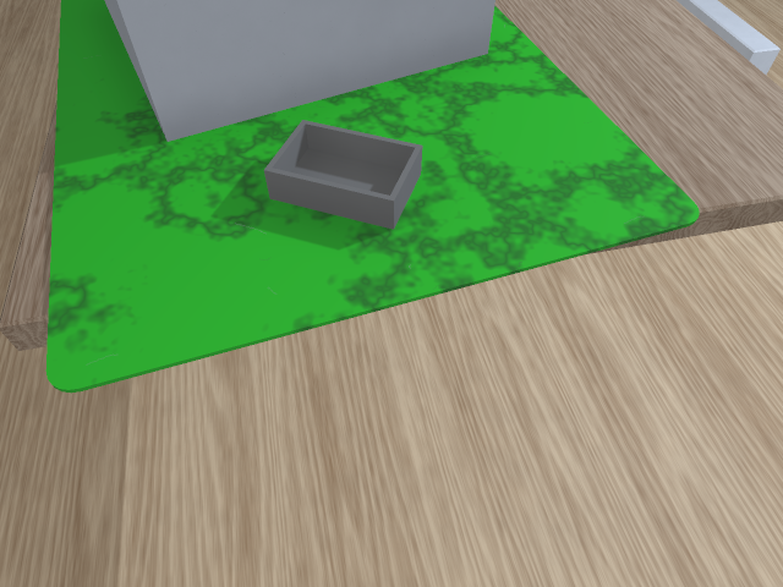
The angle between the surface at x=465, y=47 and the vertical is 0 degrees.
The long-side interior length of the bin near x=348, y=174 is 8 cm.
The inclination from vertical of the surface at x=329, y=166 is 90 degrees.
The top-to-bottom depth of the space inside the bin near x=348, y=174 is 2 cm.
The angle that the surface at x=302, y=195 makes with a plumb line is 0 degrees.
